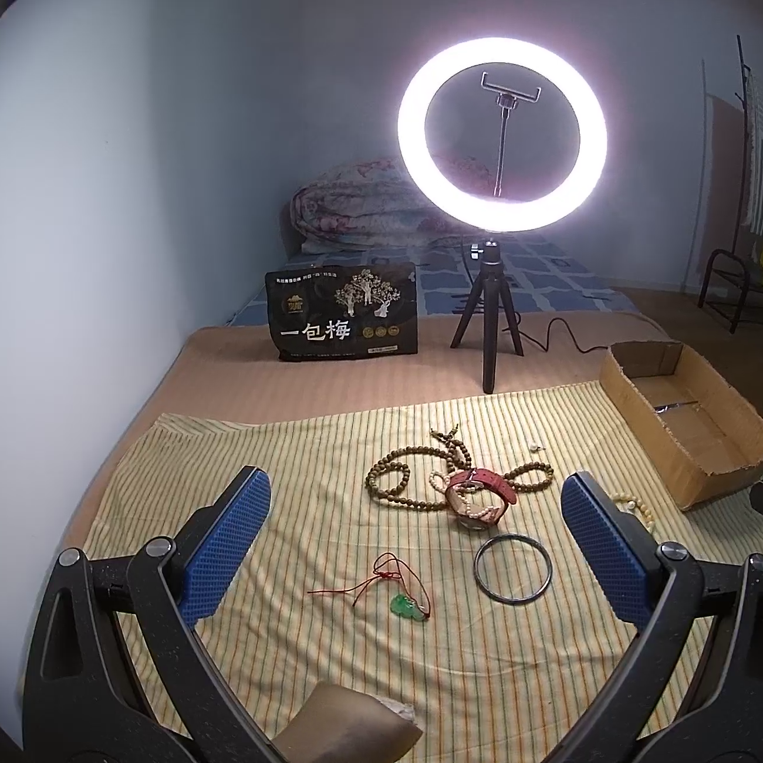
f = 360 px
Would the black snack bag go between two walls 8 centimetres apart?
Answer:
No.
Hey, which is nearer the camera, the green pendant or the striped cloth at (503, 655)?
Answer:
I'd say the striped cloth.
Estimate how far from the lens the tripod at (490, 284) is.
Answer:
Roughly 48.1 centimetres from the viewpoint.
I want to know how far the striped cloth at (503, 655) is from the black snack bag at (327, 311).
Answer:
It's about 50.4 centimetres.
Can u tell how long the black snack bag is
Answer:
About 23.7 centimetres, I think.
